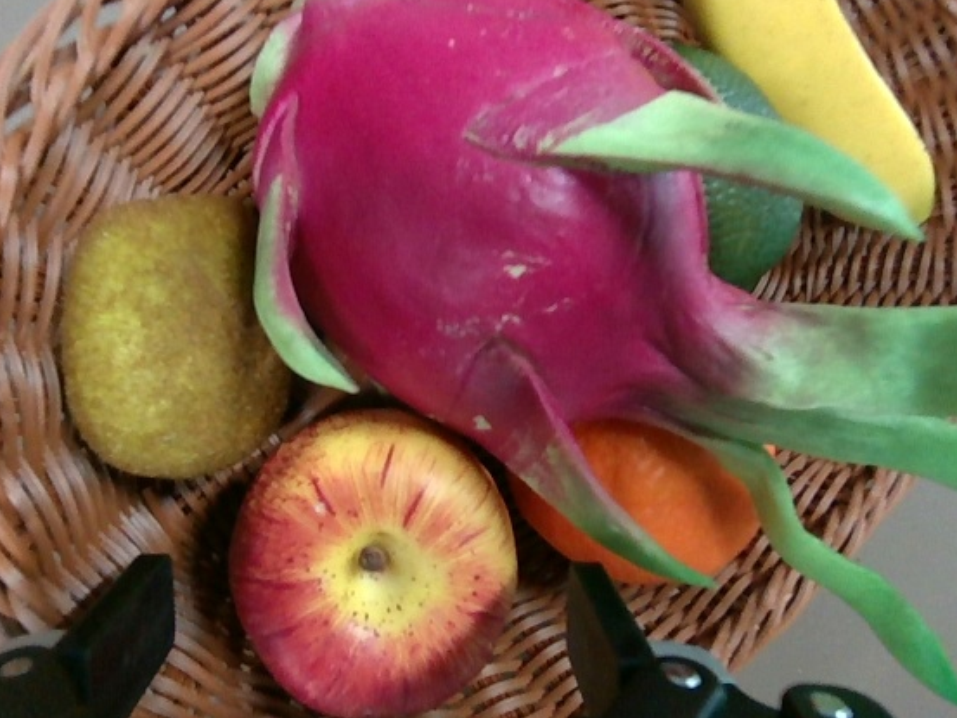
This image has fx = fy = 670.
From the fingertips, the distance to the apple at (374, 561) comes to 1.9 centimeters.
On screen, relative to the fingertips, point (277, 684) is lower.
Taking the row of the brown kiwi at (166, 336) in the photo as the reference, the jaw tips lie below it.
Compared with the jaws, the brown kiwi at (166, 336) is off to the left.
